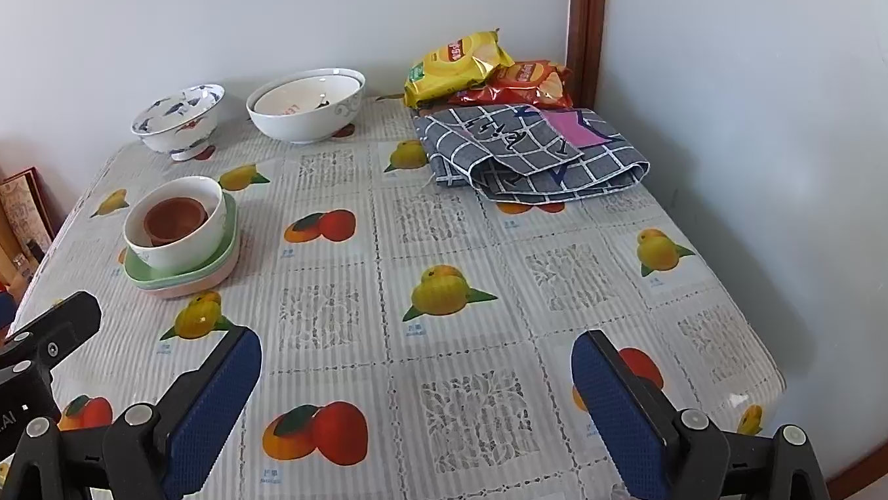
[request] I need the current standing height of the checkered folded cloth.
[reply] 6.7cm
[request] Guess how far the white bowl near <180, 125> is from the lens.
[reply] 53.0cm
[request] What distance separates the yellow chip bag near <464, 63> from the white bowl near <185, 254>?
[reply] 48.0cm
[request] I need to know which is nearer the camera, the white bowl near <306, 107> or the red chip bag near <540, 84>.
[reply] the red chip bag
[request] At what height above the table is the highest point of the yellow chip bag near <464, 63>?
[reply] 12.1cm
